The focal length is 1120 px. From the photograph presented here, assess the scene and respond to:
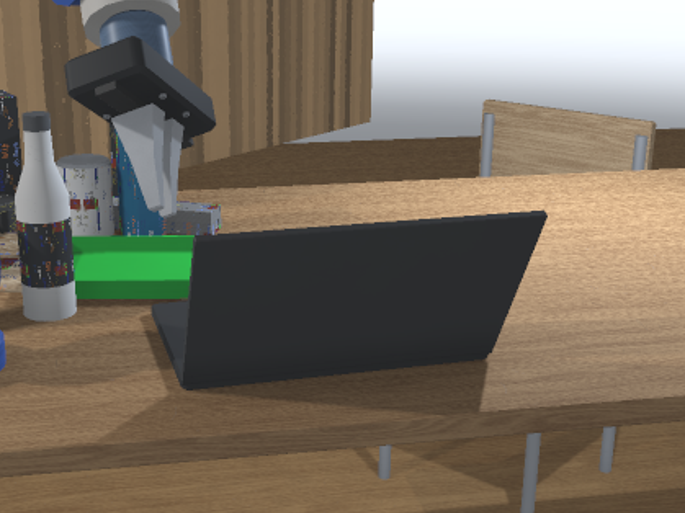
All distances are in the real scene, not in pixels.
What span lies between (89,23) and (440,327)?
504mm

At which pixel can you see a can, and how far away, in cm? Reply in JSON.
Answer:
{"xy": [89, 193], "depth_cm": 149.3}

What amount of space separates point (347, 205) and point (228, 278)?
0.771 m

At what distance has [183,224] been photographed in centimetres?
156.4

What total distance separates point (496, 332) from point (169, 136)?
1.669 ft

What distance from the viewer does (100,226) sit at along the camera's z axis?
1.515 m

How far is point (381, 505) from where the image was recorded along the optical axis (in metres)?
2.545

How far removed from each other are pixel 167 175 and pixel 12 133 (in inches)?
38.43

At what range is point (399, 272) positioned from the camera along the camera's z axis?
103.2 cm

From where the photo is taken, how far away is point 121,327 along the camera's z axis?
1.233m

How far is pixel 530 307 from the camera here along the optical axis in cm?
131.9

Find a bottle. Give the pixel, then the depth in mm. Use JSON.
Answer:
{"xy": [44, 227], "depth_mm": 1212}

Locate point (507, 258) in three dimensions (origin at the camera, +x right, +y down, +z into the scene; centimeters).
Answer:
(15.4, 0.2, 105.8)

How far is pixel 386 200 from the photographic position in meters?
1.766

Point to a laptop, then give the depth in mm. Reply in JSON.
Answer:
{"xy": [345, 298], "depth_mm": 1040}

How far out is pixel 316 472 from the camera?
267.9cm

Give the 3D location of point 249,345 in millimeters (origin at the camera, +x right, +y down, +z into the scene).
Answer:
(-88, 84, 1055)

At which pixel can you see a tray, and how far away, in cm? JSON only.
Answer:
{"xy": [133, 265], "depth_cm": 142.0}
